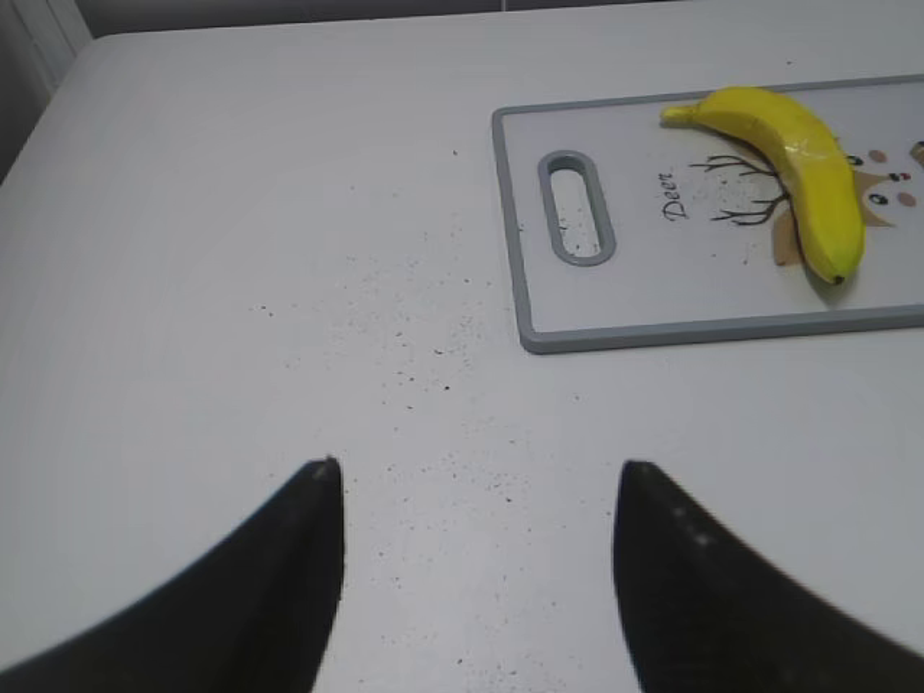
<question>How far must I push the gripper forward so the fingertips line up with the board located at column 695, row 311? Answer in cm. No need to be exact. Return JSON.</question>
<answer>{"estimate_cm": 29}</answer>
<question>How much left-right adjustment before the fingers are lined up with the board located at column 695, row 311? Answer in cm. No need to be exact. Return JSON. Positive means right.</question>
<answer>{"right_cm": 13}</answer>
